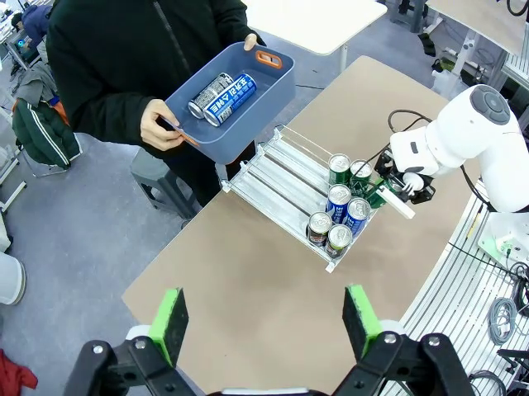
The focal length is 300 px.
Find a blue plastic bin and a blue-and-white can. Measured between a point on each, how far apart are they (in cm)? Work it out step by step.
Blue plastic bin: at (225, 142), depth ≈ 57.8 cm
Blue-and-white can: at (339, 200), depth ≈ 63.8 cm
Difference in the image plane ≈ 26.7 cm
Depth difference = 63.8 − 57.8 = 6.0 cm
Total distance = √(difference in the image plane² + depth difference²) = √(26.7² + 6.0²) = 27.4 cm
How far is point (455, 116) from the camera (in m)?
0.344
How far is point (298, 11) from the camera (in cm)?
120.7
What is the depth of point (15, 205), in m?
2.037
